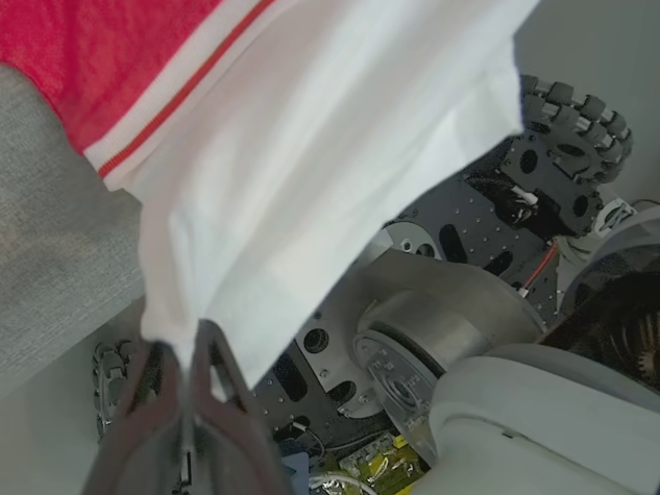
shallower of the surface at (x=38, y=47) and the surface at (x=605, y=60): surface at (x=38, y=47)
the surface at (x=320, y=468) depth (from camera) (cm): 59.2
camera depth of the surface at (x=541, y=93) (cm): 58.5
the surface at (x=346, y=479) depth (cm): 60.3
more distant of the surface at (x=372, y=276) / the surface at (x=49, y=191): surface at (x=372, y=276)
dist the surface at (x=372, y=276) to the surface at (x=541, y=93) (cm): 25.3
